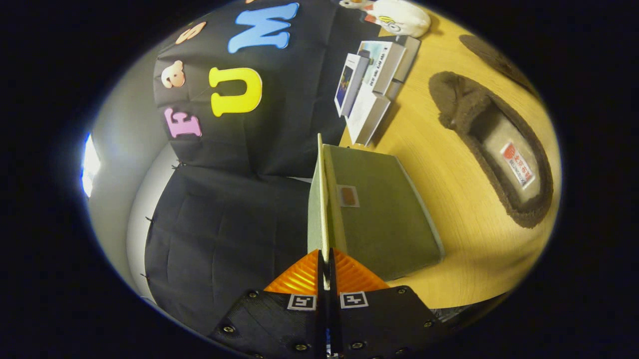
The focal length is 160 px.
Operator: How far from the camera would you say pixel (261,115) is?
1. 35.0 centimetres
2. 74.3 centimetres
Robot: 2. 74.3 centimetres
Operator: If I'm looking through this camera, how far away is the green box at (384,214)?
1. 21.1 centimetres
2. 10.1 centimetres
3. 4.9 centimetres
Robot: 1. 21.1 centimetres
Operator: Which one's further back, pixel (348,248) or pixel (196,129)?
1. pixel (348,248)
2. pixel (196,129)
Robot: 2. pixel (196,129)
